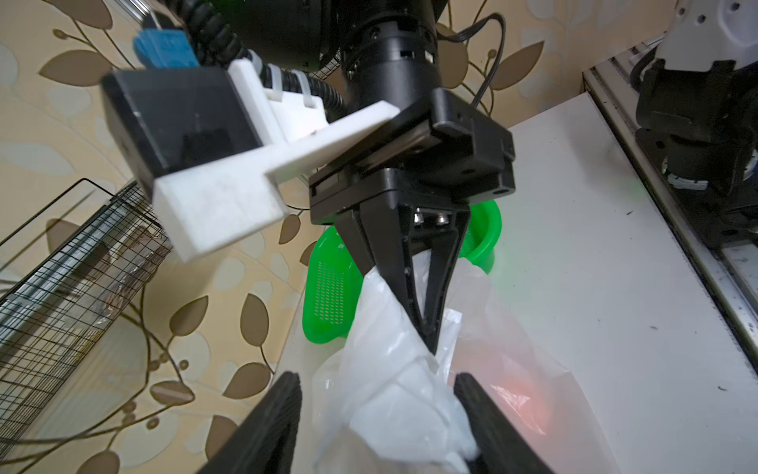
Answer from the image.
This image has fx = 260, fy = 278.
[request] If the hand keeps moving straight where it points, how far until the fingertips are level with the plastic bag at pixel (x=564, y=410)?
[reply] 10.8 cm
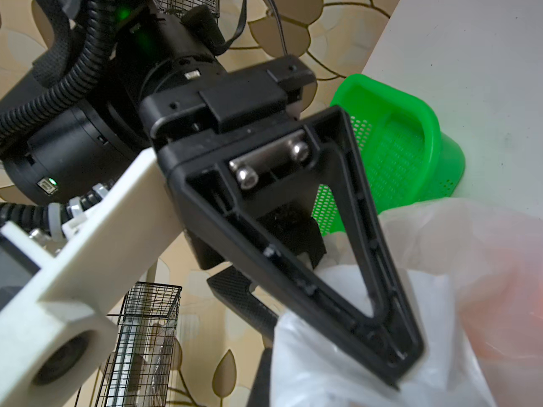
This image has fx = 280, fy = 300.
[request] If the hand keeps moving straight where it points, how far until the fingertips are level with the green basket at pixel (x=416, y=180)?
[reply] 21.5 cm
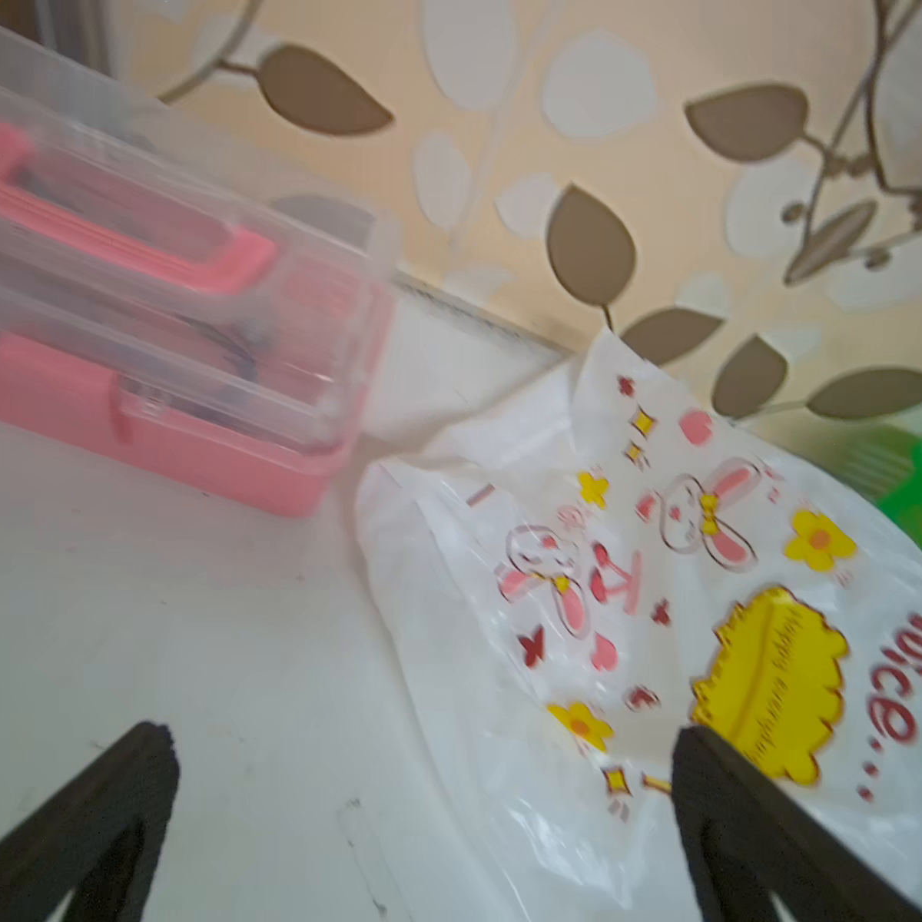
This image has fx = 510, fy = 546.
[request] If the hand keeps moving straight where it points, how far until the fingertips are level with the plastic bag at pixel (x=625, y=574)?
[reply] 25.4 cm
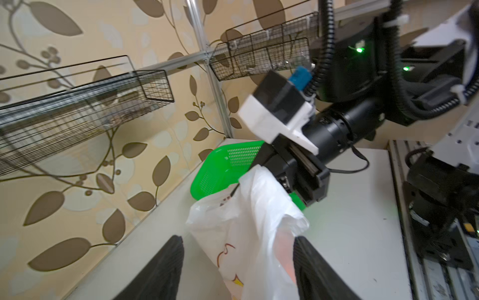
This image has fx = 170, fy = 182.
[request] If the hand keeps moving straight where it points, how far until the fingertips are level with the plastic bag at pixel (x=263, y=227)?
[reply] 3.7 cm
